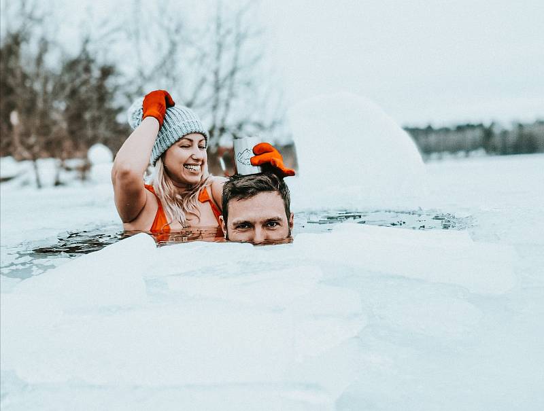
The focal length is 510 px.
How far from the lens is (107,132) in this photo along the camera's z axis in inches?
589

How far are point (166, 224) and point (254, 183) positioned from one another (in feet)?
2.72

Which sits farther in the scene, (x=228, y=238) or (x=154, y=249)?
(x=228, y=238)

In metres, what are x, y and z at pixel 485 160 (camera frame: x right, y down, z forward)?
(7.26, -1.52, 17.39)

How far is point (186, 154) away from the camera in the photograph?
2.92 m

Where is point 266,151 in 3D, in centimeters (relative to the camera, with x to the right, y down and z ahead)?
(-2, -26, 247)

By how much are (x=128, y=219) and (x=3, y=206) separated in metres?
3.70

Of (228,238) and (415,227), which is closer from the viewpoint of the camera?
(228,238)

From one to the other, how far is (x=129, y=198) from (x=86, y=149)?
36.9 ft

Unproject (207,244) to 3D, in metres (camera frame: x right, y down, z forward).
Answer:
(-0.24, 0.14, 1.85)

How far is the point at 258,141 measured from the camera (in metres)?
2.64

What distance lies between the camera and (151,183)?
10.9ft

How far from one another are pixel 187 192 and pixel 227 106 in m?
8.78

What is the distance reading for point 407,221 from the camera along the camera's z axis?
308cm

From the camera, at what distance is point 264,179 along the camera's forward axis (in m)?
2.27

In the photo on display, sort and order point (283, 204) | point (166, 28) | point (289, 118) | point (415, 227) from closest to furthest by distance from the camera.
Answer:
point (283, 204)
point (415, 227)
point (289, 118)
point (166, 28)

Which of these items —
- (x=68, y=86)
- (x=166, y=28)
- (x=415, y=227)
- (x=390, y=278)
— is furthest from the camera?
(x=68, y=86)

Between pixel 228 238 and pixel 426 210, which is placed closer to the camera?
pixel 228 238

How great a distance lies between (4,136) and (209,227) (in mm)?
11951

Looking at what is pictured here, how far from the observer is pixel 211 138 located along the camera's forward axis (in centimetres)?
1112

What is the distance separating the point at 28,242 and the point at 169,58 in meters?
9.75

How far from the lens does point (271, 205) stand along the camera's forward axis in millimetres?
2217

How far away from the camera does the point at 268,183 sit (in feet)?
7.39
